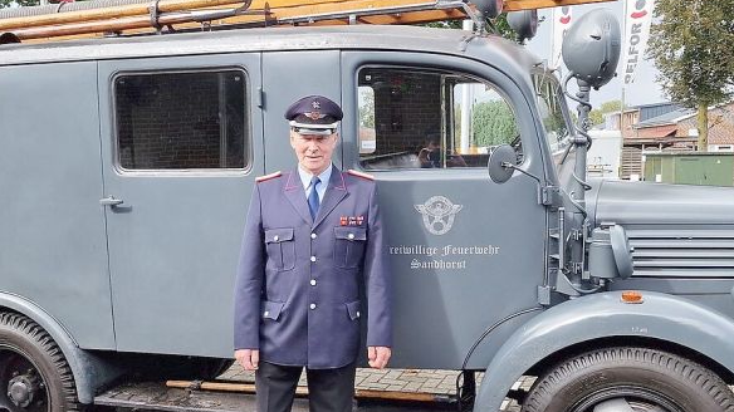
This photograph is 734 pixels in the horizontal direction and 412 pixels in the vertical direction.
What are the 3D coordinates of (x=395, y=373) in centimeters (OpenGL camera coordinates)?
(23, -137, -667)

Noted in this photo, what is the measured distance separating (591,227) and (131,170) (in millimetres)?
2305

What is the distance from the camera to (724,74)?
24.9 m

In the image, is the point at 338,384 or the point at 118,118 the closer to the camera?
the point at 338,384

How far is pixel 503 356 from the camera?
3689mm

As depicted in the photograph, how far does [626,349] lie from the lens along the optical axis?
3.63 metres

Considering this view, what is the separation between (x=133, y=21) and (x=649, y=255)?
2.93 metres

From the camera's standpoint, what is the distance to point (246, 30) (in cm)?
412

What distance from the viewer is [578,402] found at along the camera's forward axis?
3646 millimetres

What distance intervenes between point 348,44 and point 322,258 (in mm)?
1070

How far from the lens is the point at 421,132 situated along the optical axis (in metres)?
3.93

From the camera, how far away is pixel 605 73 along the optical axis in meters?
3.65

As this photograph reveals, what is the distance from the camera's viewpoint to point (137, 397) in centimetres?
440

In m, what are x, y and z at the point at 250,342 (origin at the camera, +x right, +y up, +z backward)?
(-0.49, -0.58, -3.47)

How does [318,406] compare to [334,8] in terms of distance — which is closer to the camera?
[318,406]

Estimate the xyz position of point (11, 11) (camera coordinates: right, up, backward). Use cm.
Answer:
(-220, 120, -515)

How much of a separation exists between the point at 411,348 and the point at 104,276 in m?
1.66

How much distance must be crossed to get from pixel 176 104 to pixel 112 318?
117 centimetres

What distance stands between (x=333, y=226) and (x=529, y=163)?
3.20 ft

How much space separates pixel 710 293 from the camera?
387 centimetres
